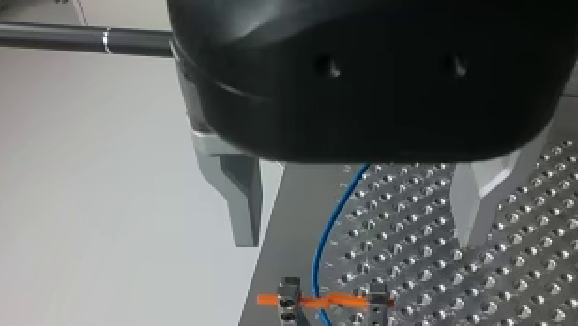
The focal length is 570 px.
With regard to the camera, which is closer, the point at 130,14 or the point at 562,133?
the point at 562,133

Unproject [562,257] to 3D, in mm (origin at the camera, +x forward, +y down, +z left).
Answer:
(369, 63, -182)

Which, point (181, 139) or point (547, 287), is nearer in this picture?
point (547, 287)

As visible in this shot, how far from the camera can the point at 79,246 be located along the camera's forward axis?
52.62 inches

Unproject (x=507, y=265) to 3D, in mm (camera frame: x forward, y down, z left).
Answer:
(367, 67, -144)

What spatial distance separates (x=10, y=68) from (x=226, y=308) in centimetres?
122.8

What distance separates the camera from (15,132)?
66.01 inches

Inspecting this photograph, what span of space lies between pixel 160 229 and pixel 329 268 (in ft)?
3.458

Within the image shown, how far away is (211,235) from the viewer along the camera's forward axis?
53.43 inches

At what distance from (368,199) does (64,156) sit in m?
1.340

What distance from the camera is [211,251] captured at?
51.85 inches

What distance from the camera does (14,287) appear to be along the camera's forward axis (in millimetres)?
1253

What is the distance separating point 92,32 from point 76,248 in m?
0.777

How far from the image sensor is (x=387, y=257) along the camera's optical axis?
0.378 m

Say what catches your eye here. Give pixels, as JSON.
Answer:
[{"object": "cable", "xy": [319, 244]}, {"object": "orange clip", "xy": [327, 302]}]

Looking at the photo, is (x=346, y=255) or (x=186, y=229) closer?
(x=346, y=255)

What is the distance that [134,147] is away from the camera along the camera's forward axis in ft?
5.259

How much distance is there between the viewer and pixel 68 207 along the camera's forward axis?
1436 millimetres
